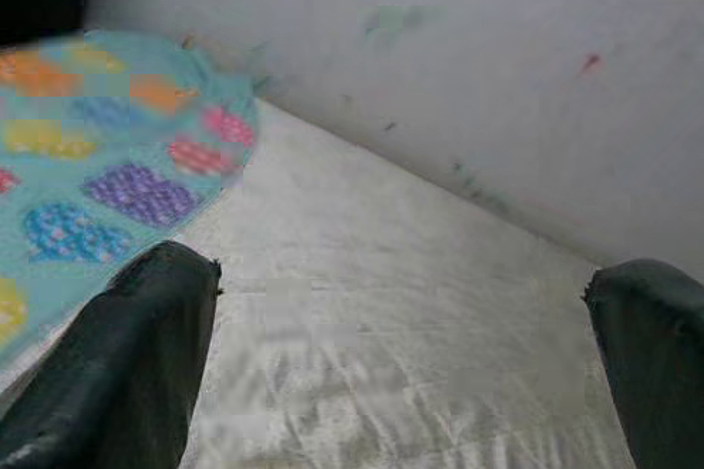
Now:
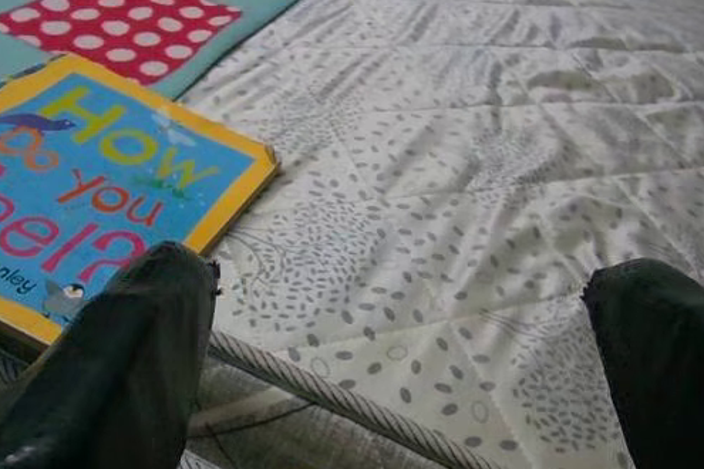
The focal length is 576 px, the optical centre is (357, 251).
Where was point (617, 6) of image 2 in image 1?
[356, 329]
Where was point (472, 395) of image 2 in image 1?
out of view
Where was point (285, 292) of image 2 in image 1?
out of view
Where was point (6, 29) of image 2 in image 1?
out of view
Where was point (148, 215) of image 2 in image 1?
out of view
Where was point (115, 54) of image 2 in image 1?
out of view
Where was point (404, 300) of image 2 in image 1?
out of view
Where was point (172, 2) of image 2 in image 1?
out of view
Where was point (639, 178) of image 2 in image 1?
out of view
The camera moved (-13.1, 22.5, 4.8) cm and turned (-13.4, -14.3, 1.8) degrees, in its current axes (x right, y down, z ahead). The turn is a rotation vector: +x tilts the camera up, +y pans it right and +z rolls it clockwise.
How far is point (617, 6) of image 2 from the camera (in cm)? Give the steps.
Match in image 1: (356, 329)
Lens distortion: small
Without the rotation = (356, 329) rotated by (13.4, 14.3, -1.8) degrees = (503, 191)
Shift in y = 191 − 6 = 185 px
Pixels from centre = 191 − 251 = -60 px
Depth = (focal length × move down − pixels from centre × move ahead) ÷ shift = (576 × 22.5 − (-60) × 4.8) ÷ 185 = (12960 − (-288)) ÷ 185 = 13248 ÷ 185 = 71.6 cm
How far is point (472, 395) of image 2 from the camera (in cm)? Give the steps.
Match in image 1: out of view, so can't triangulate
Estimated depth ≈ 28.3 cm
